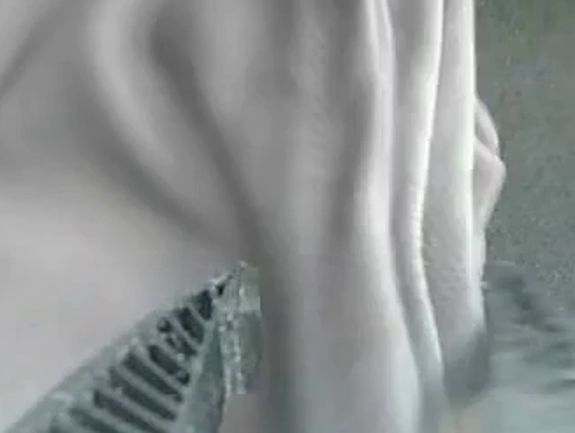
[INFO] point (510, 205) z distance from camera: 9.9 inches
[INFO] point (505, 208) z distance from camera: 9.9 inches
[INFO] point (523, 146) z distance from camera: 10.0 inches
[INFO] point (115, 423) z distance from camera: 3.4 inches
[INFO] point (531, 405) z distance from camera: 3.4 inches
